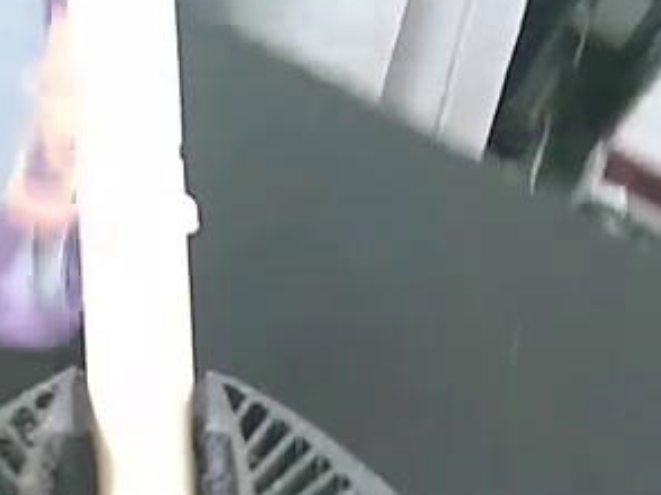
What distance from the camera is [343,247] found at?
418 millimetres

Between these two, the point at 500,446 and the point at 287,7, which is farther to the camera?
the point at 287,7

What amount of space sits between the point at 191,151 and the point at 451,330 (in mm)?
136

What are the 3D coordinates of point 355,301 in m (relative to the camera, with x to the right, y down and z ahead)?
(0.010, 0.021, 0.396)

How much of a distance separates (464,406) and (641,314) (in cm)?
11.8

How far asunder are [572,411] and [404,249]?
0.095m

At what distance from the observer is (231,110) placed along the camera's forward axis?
0.467 meters

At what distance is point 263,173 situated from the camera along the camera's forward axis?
0.439 m

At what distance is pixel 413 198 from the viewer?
0.460 meters

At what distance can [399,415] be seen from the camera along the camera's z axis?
358 mm

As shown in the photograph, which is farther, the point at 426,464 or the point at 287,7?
the point at 287,7

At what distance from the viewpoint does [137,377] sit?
131 millimetres

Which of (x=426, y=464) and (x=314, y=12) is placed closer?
(x=426, y=464)

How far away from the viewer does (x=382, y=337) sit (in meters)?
0.386

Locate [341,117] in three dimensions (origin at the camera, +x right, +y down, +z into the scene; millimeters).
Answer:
(5, -63, 493)

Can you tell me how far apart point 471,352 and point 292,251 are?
0.265 feet

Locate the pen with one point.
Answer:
(126,77)

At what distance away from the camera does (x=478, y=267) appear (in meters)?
0.436
